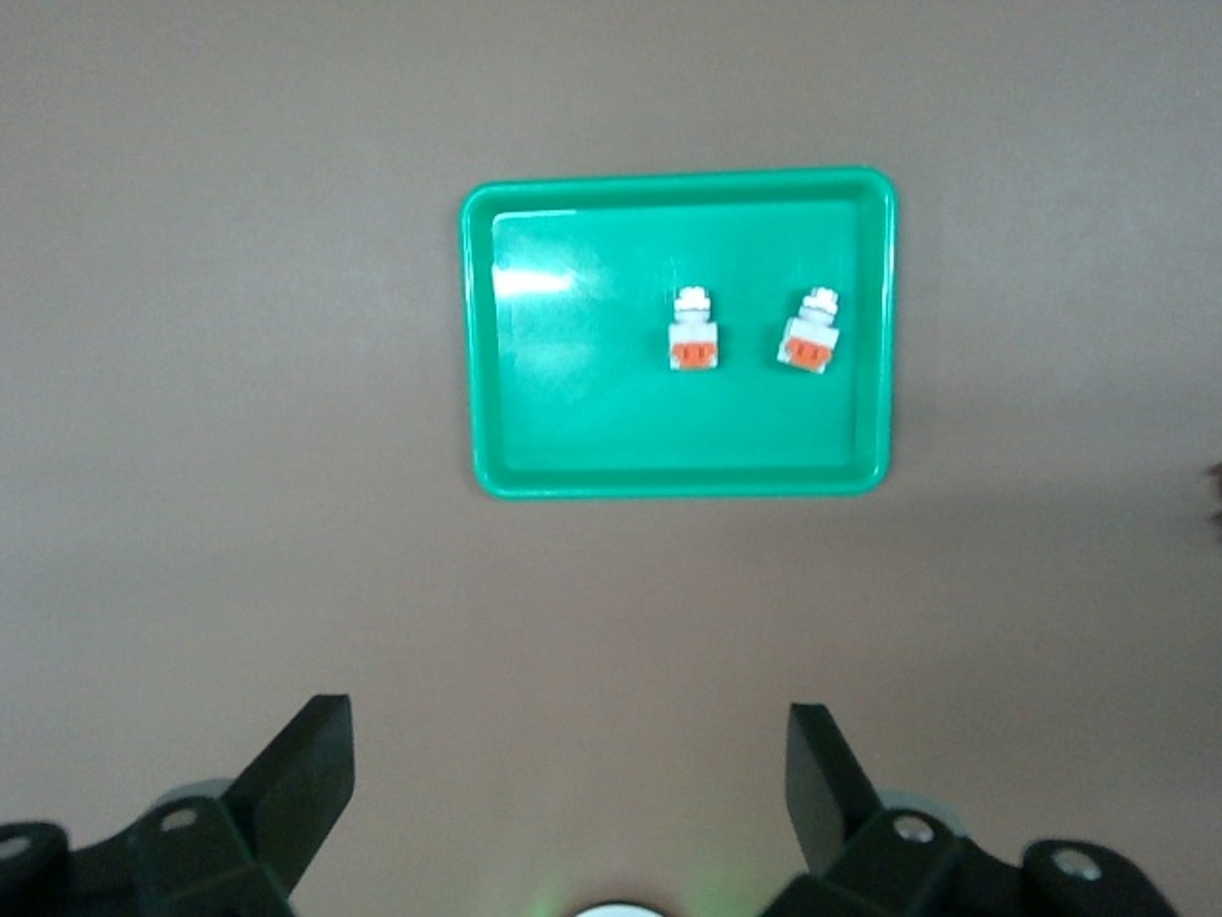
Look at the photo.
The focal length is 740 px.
[INFO] the green tray_width (mm): 333
[INFO] the green tray depth estimate (mm): 602
